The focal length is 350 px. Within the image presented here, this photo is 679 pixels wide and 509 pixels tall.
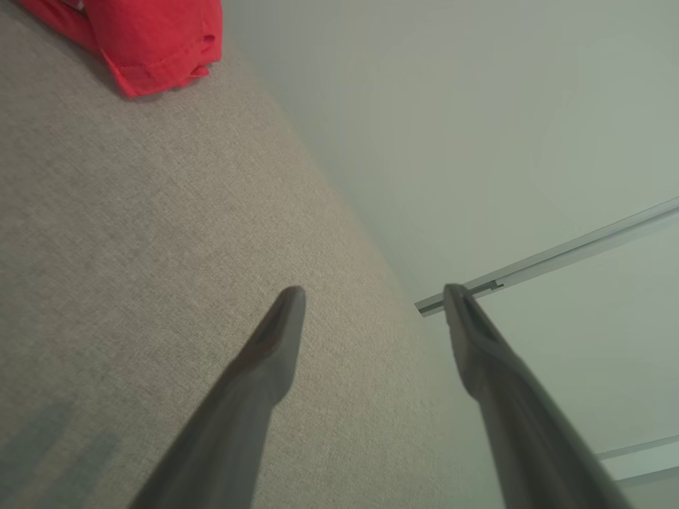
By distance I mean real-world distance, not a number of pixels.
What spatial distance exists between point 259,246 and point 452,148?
58.2 centimetres

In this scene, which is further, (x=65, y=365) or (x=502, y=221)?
(x=502, y=221)

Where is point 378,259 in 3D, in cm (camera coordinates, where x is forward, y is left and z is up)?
(49.3, -5.6, -0.7)

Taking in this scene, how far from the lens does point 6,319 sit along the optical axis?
0.449 feet

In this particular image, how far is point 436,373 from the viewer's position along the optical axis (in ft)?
1.594

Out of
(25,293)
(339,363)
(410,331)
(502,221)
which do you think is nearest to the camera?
(25,293)

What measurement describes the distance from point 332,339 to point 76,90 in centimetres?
22.5

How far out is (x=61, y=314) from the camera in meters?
0.151

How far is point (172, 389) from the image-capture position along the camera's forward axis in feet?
0.572

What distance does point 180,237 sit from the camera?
210mm

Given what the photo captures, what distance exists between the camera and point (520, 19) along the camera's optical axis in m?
0.582

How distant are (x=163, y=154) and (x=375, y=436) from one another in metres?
0.260

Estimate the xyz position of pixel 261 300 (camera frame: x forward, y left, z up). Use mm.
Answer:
(242, 52, -31)

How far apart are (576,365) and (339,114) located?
3.271ft

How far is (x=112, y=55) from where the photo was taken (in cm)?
20.1

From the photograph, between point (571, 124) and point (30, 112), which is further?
point (571, 124)

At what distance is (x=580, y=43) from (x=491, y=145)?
22.7cm

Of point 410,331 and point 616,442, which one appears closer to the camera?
point 410,331

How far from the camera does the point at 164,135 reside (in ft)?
0.765

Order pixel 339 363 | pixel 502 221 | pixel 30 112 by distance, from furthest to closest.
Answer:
pixel 502 221 → pixel 339 363 → pixel 30 112

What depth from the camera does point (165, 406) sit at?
169mm

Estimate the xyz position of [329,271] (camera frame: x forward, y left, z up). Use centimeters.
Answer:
(33.7, 0.9, -1.6)

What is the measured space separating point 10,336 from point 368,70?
2.219 feet
